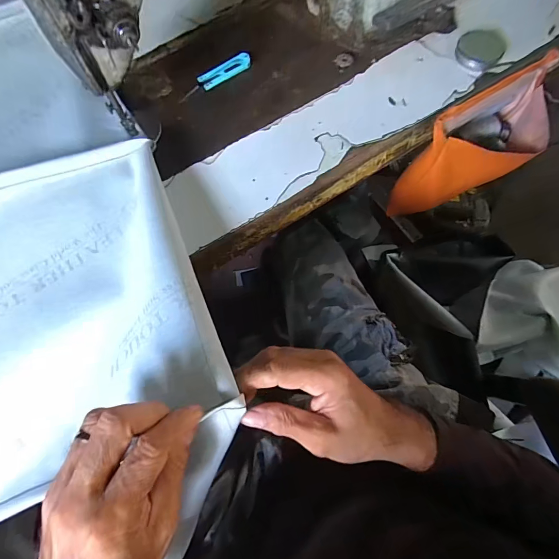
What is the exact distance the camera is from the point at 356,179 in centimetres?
40.6

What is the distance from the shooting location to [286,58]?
17.37 inches

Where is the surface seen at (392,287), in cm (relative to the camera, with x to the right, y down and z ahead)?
(28.9, 2.0, 88.9)

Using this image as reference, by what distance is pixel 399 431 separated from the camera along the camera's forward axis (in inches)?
11.11

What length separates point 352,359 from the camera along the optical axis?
487 mm

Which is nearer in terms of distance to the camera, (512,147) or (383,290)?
(512,147)

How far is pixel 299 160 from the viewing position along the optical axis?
385 millimetres

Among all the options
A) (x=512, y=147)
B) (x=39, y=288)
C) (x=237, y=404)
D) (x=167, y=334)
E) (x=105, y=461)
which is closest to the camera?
(x=105, y=461)

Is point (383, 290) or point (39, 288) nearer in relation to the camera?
point (39, 288)

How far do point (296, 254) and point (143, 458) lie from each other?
37.9 centimetres

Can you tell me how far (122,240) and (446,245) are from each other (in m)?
0.96

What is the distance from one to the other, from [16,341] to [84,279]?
3.23 inches

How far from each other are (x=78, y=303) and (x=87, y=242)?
0.211 ft

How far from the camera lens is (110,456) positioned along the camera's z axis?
0.20 metres

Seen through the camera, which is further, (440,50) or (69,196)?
(440,50)

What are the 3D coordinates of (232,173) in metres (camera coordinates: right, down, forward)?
(-0.052, -0.118, 0.384)

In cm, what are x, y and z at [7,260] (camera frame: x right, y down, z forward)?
(-26.8, -1.9, 34.3)

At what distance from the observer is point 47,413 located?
317 mm

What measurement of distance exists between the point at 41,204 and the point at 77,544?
0.31 meters

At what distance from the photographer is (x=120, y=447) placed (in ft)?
0.67

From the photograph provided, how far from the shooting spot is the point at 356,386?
0.27 metres

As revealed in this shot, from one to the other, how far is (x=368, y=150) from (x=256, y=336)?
85.5cm

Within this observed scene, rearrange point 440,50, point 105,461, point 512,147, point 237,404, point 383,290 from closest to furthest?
point 105,461
point 237,404
point 440,50
point 512,147
point 383,290
